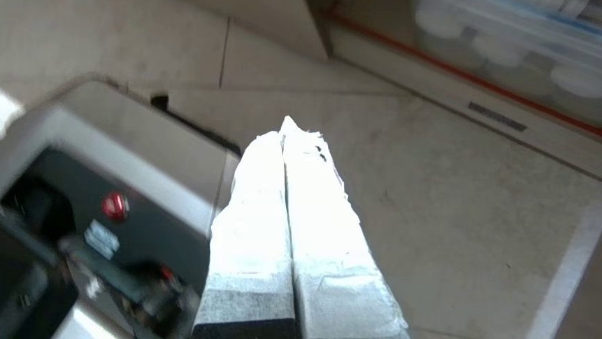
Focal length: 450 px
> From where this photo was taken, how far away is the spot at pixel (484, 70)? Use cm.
57.8 cm.
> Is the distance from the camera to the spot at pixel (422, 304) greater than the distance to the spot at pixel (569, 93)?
Yes.
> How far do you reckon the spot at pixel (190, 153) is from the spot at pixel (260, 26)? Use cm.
28.5 cm.
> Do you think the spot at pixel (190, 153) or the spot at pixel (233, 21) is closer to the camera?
The spot at pixel (190, 153).
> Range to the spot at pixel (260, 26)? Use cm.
68.5 cm.
